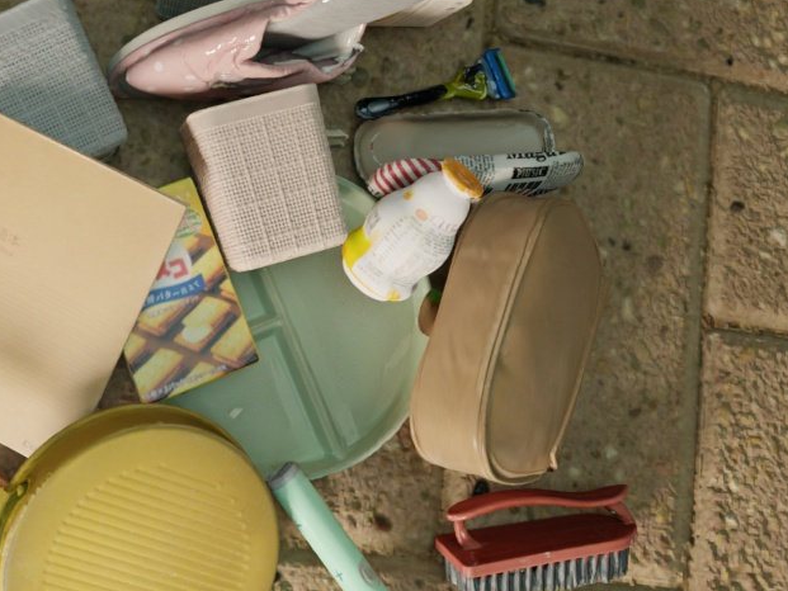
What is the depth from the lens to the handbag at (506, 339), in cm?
83.5
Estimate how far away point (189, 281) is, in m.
0.80
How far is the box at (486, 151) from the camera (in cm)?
86.9
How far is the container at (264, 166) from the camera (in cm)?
80.8
